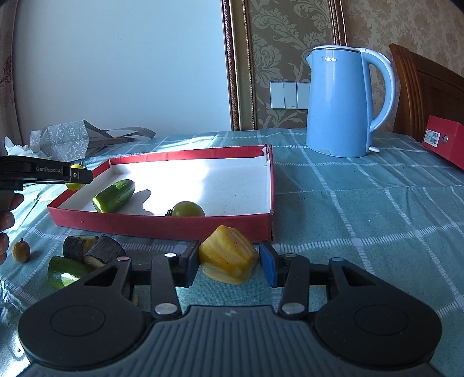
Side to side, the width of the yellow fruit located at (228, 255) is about 4 centimetres.
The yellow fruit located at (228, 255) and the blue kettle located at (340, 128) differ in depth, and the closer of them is the yellow fruit.
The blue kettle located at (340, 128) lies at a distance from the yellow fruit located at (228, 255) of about 38 centimetres.
